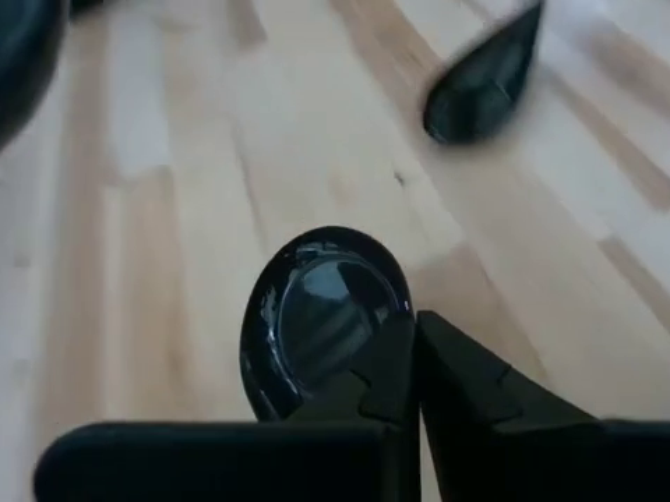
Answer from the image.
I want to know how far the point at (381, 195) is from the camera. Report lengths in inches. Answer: I'd say 8.9 in.
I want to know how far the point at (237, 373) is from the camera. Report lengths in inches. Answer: I'd say 7.9 in.
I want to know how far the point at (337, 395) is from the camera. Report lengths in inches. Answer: I'd say 2.6 in.
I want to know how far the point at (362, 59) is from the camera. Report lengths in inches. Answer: I'd say 11.5 in.
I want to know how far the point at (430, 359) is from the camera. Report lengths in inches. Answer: I'd say 3.4 in.
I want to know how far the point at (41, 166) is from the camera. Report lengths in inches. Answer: I'd say 13.6 in.
